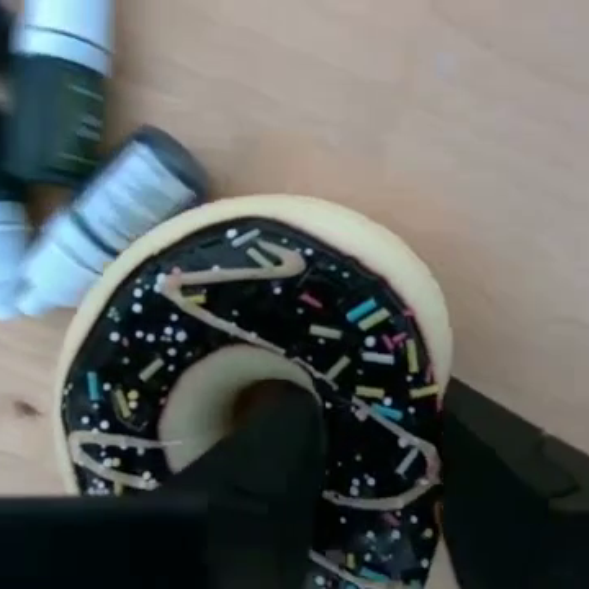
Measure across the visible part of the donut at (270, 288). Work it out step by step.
Actual span ≈ 6.4 cm
Opposite edges: (56, 374), (440, 400)
Span in the image = √((440 − 56)² + (400 − 374)²) = 385 px
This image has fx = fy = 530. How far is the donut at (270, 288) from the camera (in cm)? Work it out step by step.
Distance from the camera = focal length × actual span / span in the image = 530 × 6.4 / 385 = 8.8 cm
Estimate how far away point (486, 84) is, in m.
0.107
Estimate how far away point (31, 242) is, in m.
0.113
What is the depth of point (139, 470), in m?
0.090
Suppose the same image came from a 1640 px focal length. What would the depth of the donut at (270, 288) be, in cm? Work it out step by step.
Distance from the camera = focal length × actual span / span in the image = 1640 × 6.4 / 385 = 27.3 cm
